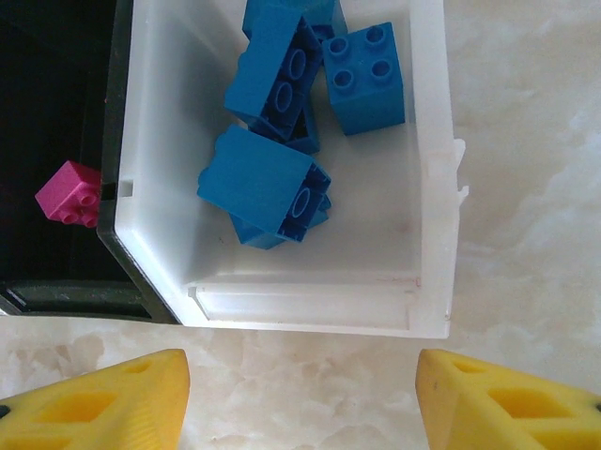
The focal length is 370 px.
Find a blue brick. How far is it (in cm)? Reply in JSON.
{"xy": [363, 75], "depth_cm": 15.7}
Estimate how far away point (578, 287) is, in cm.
15.8
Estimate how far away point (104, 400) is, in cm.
6.9
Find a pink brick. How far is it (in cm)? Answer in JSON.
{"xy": [68, 199], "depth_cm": 21.0}
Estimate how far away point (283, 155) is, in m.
0.14
